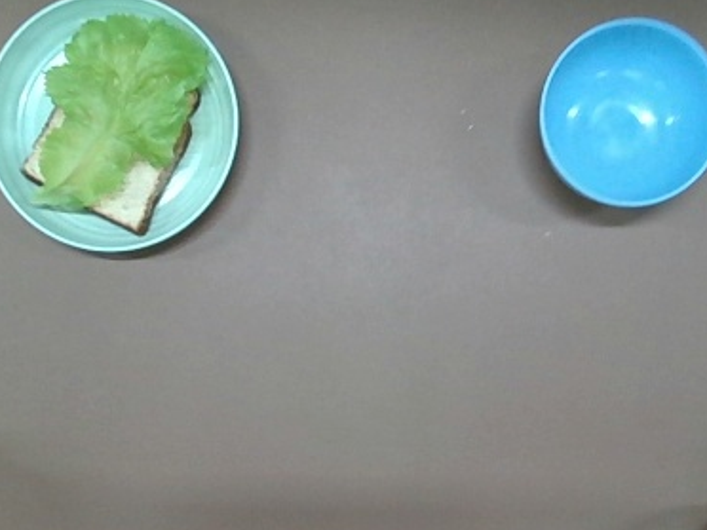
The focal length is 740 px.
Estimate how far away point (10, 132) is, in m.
0.586
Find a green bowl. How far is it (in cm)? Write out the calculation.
Location: (18, 107)
Endpoints: (17, 29), (200, 212)
Size in pixels = sqrt((200 - 17)**2 + (212 - 29)**2) = 259 px
True size ~ 20.4 cm
Depth = focal length * true size / size in pixels = 740 * 20.4 / 259 = 58.3 cm
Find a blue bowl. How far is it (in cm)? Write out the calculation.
Location: (633, 94)
Endpoints: (632, 18), (632, 206)
Size in pixels = 206 - 18 = 188 px
True size ~ 13.9 cm
Depth = focal length * true size / size in pixels = 740 * 13.9 / 188 = 54.7 cm
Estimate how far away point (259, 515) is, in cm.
60.7
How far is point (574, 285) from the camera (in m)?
0.596
